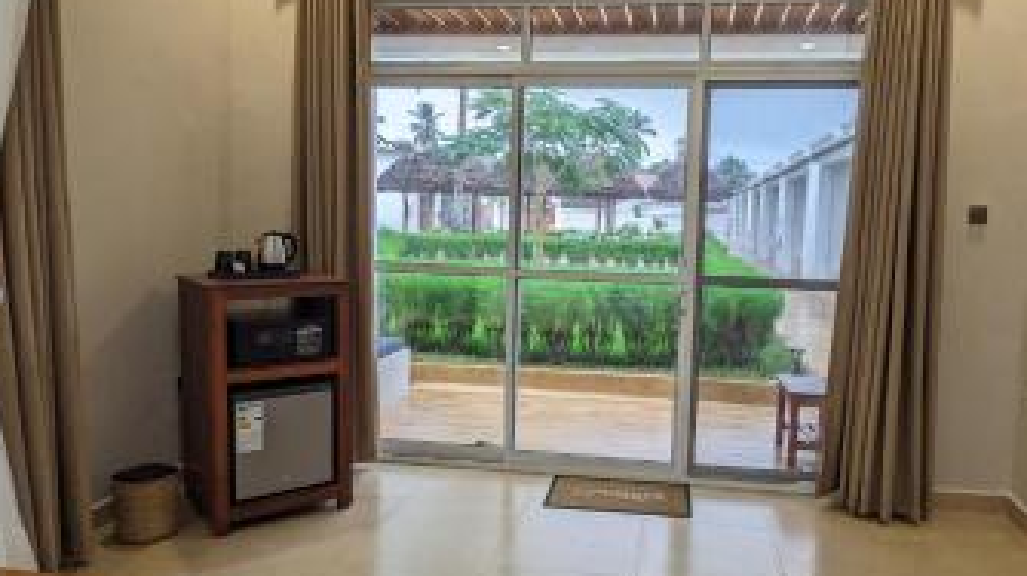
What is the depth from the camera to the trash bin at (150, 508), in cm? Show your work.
Edges: (146, 462), (146, 545)
Actual span parallel to the image plane: about 32.3 cm
Apparent span = 545 - 462 = 83 px
Focal length: about 740 px
Depth = focal length * actual span / apparent span = 740 * 32.3 / 83 = 288.0 cm
